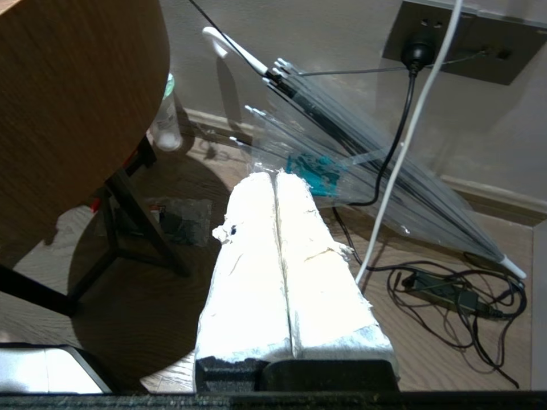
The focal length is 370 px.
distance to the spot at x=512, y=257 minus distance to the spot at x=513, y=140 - 13.7 centimetres
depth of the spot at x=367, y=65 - 55.6 centimetres
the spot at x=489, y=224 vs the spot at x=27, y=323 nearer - the spot at x=27, y=323
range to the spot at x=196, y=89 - 73.4 centimetres
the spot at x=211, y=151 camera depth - 85.4 centimetres
